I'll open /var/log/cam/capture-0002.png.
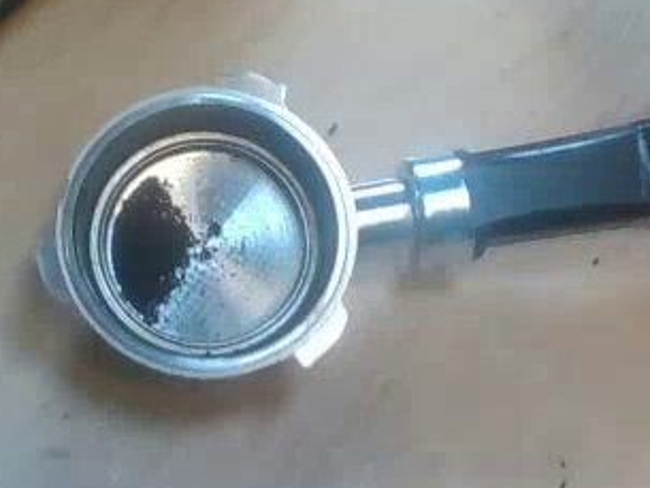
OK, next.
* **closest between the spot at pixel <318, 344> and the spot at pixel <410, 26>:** the spot at pixel <318, 344>
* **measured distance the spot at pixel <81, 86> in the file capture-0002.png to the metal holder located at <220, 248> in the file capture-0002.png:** 0.064 m
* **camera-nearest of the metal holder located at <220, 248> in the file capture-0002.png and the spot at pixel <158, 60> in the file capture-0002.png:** the metal holder located at <220, 248> in the file capture-0002.png
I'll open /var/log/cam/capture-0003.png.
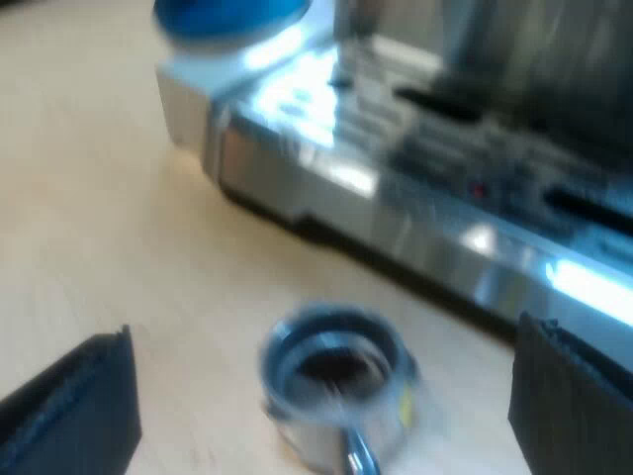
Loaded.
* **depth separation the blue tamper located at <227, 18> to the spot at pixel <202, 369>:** 0.112 m
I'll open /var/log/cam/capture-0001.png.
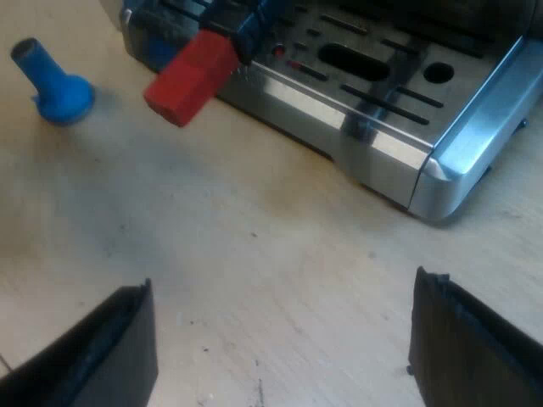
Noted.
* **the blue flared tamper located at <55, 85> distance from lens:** 0.439 m
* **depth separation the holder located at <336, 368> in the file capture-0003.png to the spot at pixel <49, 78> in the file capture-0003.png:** 0.220 m
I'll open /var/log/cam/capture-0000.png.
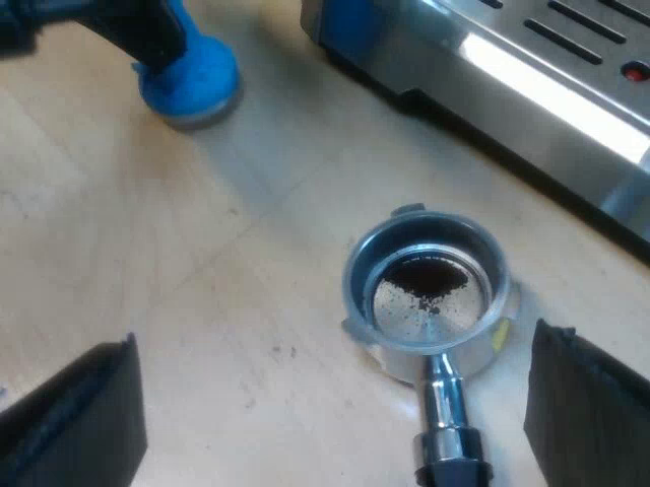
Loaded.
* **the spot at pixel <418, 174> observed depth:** 0.295 m
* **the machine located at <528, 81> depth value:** 0.247 m
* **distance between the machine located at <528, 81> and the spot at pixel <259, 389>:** 0.163 m
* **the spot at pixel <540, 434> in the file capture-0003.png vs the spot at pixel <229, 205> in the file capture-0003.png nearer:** the spot at pixel <540, 434> in the file capture-0003.png
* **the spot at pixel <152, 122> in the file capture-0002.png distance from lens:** 0.276 m
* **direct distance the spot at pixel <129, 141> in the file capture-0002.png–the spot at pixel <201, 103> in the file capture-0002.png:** 0.018 m
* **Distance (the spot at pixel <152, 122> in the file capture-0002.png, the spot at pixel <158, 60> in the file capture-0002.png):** 0.051 m
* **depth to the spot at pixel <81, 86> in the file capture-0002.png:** 0.315 m
